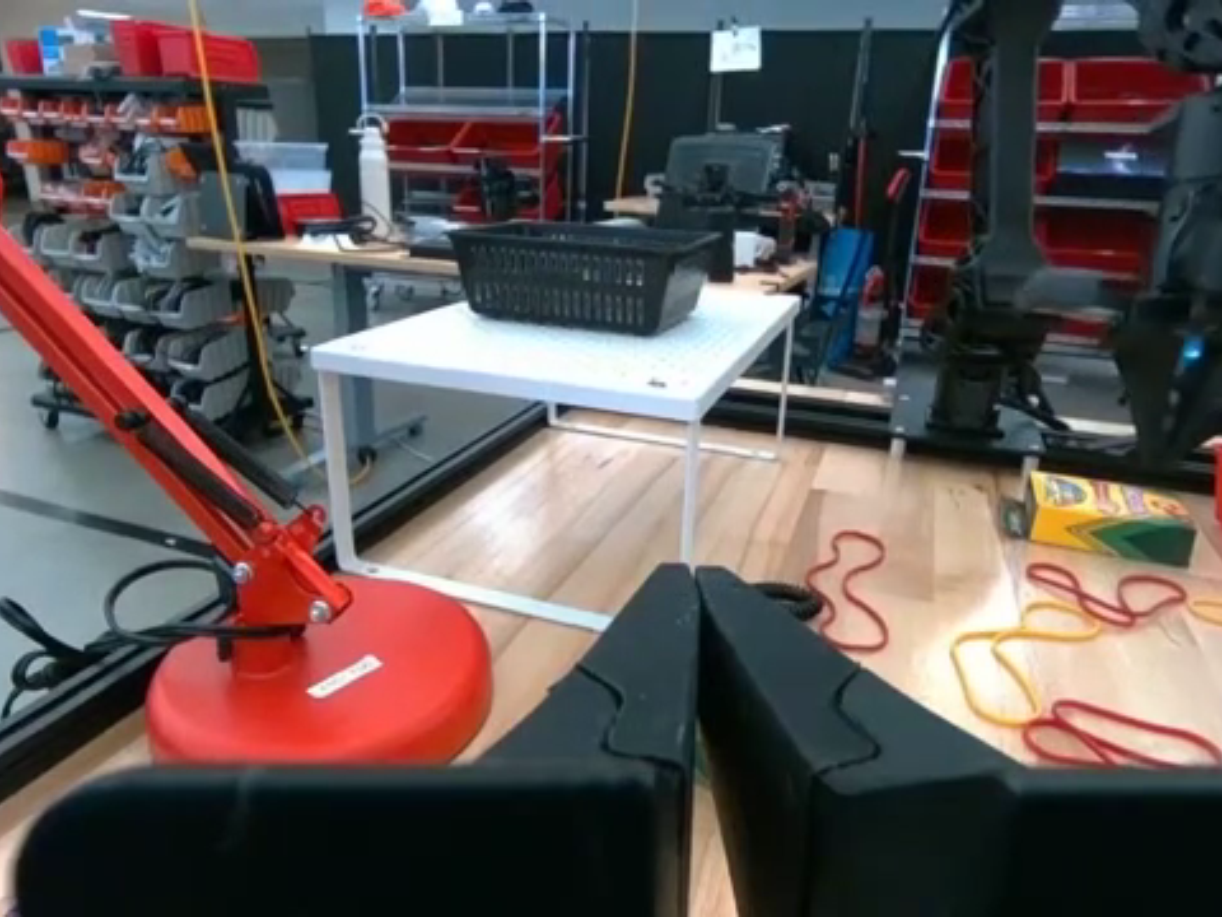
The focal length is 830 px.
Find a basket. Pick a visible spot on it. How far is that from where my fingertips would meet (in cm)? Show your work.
Where the fingertips would meet: at (697, 610), depth: about 11.0 cm
Basket: at (609, 278), depth: about 48.9 cm
Ahead = object depth - fingertip depth = 48.9 - 11.0 = 37.9 cm
Right of the fingertips: about -1.7 cm
Down from the fingertips: about -13.0 cm
Distance = sqrt(ahead^2 + right^2 + down^2) = sqrt(37.9^2 + (-1.7)^2 + (-13.0)^2) = 40.1 cm
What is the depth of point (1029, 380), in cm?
71.4
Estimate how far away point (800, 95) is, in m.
3.91
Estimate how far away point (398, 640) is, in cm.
37.8
